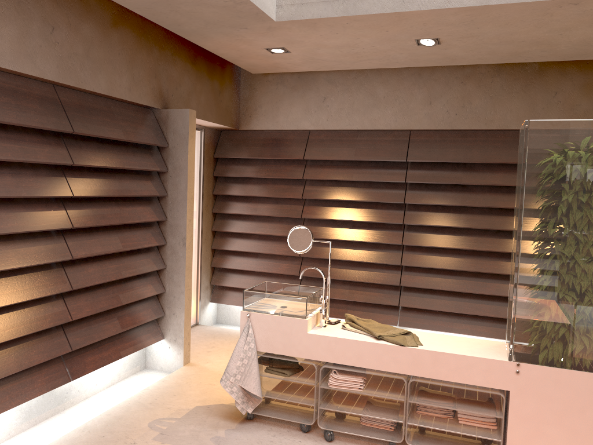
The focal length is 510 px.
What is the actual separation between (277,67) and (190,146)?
1230 millimetres

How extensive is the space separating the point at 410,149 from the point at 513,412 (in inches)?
104

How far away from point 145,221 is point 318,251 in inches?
71.9

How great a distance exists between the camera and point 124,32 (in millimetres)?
3529

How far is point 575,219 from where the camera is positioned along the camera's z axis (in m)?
2.45

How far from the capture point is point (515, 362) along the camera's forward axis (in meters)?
2.57

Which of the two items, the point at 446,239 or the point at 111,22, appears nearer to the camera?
the point at 111,22

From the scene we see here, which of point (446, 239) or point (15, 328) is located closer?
point (15, 328)

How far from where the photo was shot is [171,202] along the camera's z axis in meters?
3.99

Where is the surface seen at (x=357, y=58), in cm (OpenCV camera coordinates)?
(49, -134, 419)

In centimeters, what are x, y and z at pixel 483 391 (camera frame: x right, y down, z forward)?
(96, 87, 264)

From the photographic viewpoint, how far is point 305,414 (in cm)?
310

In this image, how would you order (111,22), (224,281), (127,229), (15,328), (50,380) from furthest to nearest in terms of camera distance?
(224,281) → (127,229) → (111,22) → (50,380) → (15,328)

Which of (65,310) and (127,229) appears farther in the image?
(127,229)

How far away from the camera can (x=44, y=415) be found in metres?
3.20

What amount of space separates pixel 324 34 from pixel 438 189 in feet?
5.95

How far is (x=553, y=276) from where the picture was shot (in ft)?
8.18

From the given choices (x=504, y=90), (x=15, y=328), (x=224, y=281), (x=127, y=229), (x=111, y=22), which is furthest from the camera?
(x=224, y=281)

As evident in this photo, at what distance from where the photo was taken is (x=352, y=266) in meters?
4.91

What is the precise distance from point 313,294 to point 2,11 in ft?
7.37

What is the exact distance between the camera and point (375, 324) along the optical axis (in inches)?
119

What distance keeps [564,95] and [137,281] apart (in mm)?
3730

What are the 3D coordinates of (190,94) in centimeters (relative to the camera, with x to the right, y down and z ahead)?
(-90, -108, 436)
